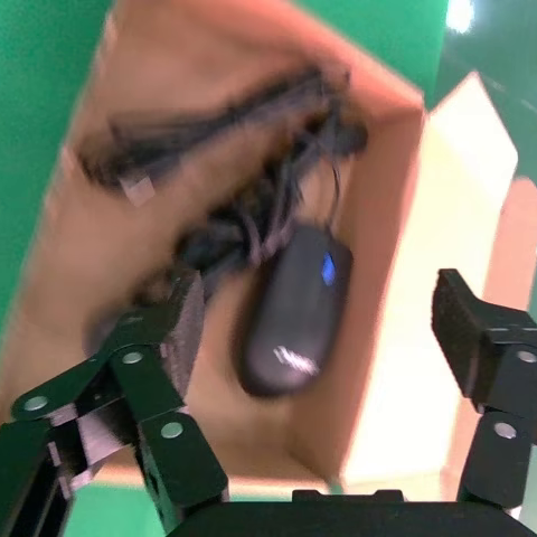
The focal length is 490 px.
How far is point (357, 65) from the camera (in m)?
0.281
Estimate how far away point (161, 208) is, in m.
0.254
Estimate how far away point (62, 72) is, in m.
0.226
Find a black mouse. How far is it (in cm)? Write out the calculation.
Pixel: (295, 308)
Edge pixels: (266, 397), (328, 231)
Size in pixels = √((328 − 266)² + (397 − 231)²) = 177 px
Physical size ≈ 10.9 cm
Distance = focal length × physical size ÷ size in pixels = 490 × 10.9 ÷ 177 = 30.2 cm
